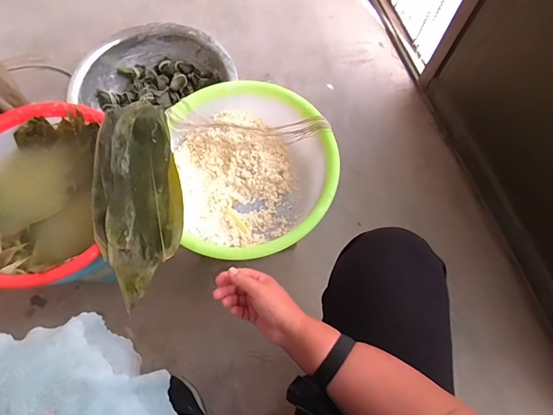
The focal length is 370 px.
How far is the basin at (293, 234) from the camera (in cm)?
72.2
